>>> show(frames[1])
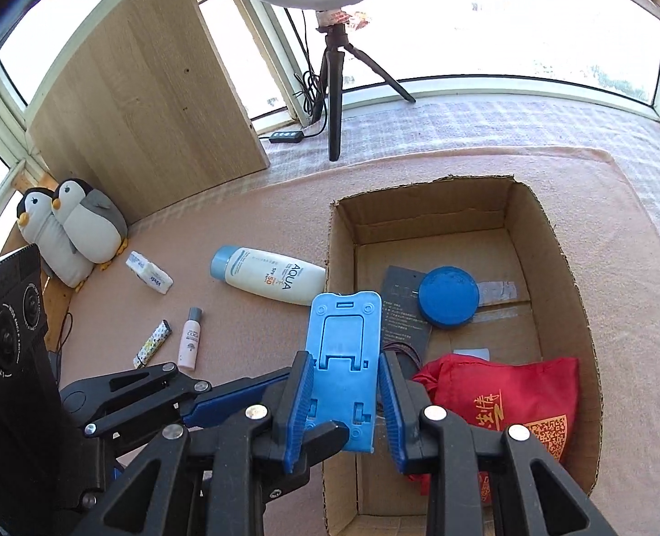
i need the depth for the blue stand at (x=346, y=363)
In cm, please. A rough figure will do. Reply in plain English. From where the picture was taken, the blue stand at (x=346, y=363) is about 12 centimeters away.
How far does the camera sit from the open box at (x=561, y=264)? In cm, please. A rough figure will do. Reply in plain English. The estimated depth of the open box at (x=561, y=264) from the camera is 15 centimeters.
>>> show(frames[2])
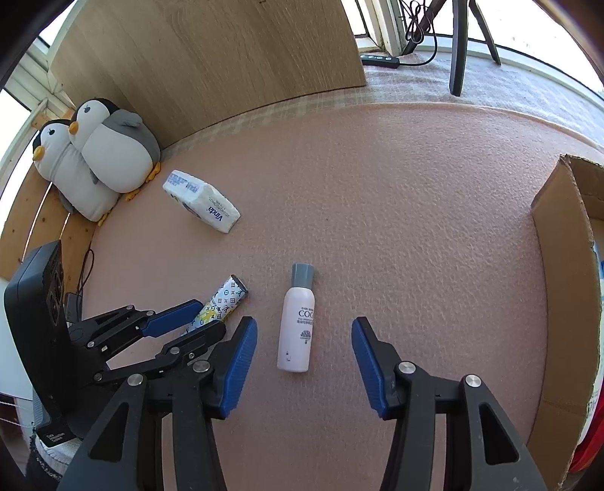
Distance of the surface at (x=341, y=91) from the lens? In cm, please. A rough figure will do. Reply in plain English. From the viewpoint of this photo, the surface at (x=341, y=91) is 23 centimeters away.
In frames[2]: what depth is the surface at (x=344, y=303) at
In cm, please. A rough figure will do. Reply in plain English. From the lens, the surface at (x=344, y=303) is about 15 centimeters away.
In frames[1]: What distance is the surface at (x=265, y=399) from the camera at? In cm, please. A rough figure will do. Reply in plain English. In camera coordinates, the surface at (x=265, y=399) has a depth of 9 centimeters.
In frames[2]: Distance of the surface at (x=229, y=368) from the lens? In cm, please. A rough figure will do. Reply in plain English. The surface at (x=229, y=368) lies at roughly 7 centimeters from the camera.
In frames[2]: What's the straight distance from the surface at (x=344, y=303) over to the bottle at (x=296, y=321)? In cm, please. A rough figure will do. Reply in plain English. The vector from the surface at (x=344, y=303) to the bottle at (x=296, y=321) has a length of 3 centimeters.
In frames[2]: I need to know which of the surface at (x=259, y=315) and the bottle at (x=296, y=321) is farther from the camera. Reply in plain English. Out of the surface at (x=259, y=315) and the bottle at (x=296, y=321), the one further from the camera is the surface at (x=259, y=315).
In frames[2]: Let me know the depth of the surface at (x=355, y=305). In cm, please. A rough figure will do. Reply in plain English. The depth of the surface at (x=355, y=305) is 15 centimeters.
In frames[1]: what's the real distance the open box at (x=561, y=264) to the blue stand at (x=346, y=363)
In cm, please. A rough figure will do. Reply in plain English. Straight-line distance, the open box at (x=561, y=264) to the blue stand at (x=346, y=363): 16 centimeters.
